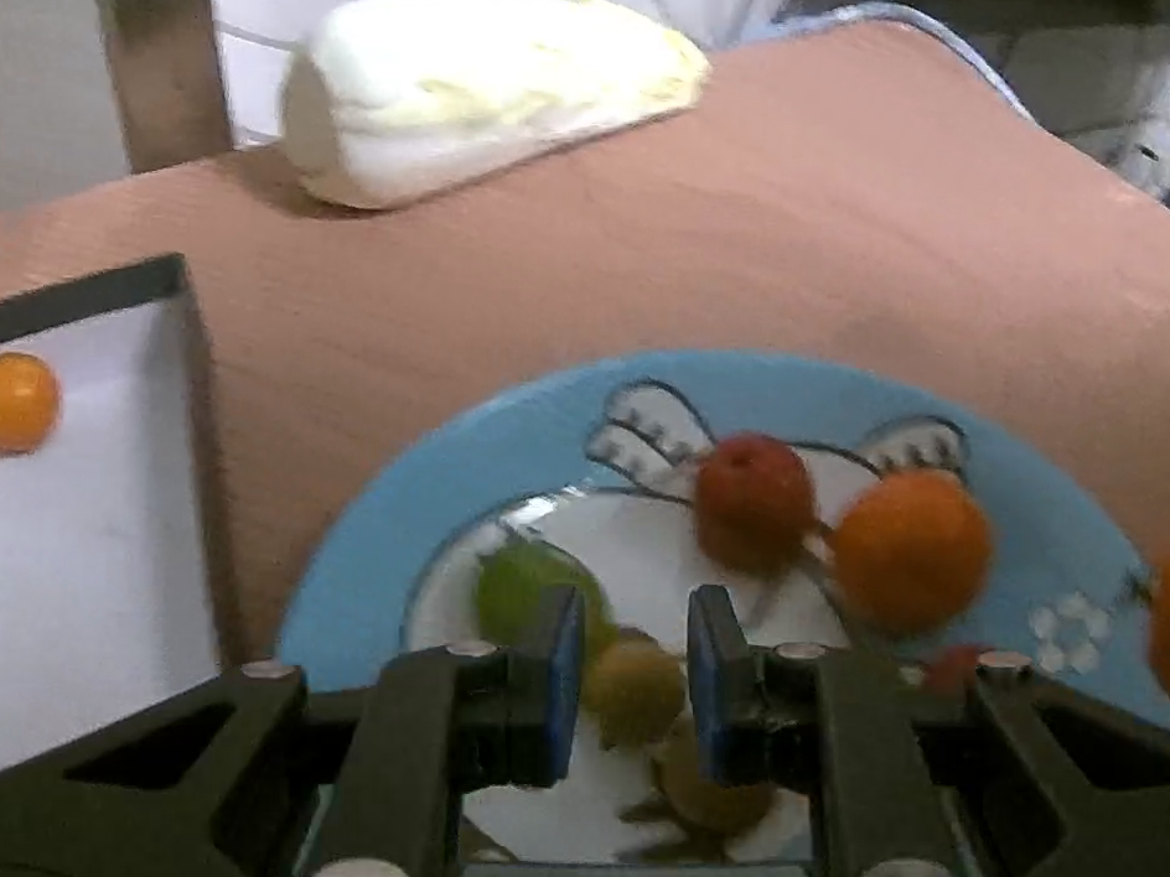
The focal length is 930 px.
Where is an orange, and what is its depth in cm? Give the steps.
Position in the image: (910, 545)
Edges: (844, 599), (977, 504)
Apparent span = sqrt((977 - 844)**2 + (599 - 504)**2) = 163 px
True span ~ 3.9 cm
Distance = focal length * true span / apparent span = 930 * 3.9 / 163 = 22.3 cm
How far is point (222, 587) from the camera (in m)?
0.190
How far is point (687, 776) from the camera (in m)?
0.174
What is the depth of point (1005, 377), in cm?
30.5
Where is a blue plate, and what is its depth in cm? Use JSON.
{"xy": [586, 456], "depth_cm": 24.4}
